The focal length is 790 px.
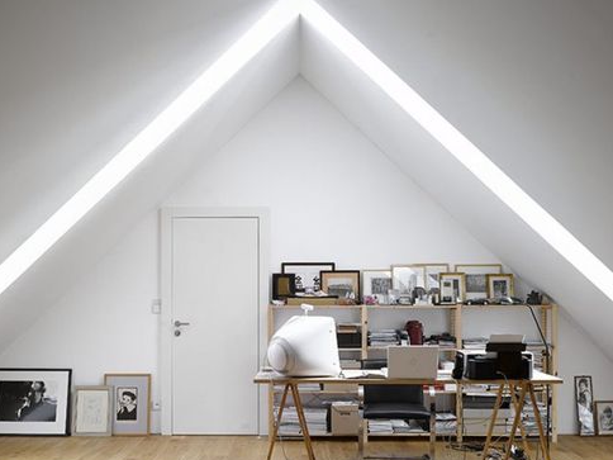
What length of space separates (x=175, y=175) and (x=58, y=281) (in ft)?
4.38

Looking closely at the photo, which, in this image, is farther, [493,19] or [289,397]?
[289,397]

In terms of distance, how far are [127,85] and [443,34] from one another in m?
1.55

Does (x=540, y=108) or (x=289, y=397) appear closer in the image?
(x=540, y=108)

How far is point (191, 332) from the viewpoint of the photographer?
706cm

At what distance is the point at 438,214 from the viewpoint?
7.17m

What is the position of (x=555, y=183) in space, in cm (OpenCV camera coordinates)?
(135, -25, 429)

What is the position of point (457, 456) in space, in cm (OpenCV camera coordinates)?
(120, 180, 618)

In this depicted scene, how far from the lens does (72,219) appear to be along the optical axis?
5.44 meters

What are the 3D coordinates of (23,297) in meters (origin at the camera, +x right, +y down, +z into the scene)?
(-2.21, 0.53, 6.11)

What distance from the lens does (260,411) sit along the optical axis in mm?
6973

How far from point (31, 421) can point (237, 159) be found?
299 centimetres

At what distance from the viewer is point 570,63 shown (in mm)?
3049

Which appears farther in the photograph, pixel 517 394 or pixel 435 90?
pixel 517 394

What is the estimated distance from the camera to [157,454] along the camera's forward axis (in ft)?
20.5

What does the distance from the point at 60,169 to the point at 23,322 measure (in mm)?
2979

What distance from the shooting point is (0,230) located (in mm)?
4404

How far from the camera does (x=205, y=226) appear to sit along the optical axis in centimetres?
715

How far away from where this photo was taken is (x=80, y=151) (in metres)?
4.26

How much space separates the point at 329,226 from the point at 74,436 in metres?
2.95

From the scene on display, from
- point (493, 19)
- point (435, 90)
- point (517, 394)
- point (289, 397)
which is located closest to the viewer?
point (493, 19)

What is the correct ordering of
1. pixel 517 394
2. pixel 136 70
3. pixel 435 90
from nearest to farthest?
pixel 136 70
pixel 435 90
pixel 517 394

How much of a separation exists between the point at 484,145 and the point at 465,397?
289 centimetres
